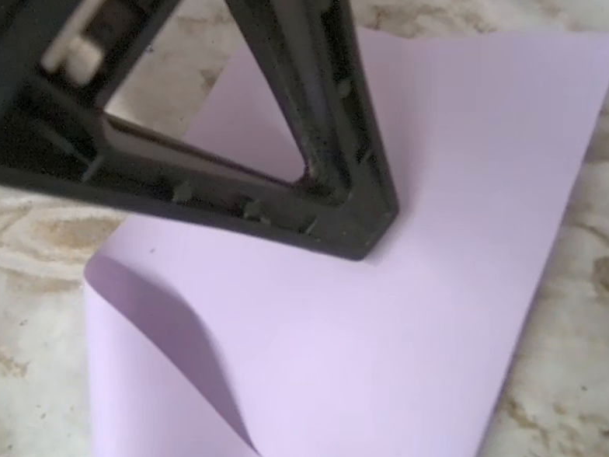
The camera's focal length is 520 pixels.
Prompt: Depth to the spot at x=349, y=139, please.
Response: 102 mm

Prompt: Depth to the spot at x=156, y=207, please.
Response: 83 mm

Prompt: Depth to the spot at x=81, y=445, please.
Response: 116 mm

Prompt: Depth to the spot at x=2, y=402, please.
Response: 123 mm

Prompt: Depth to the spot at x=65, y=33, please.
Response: 64 mm

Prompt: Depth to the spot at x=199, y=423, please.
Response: 112 mm

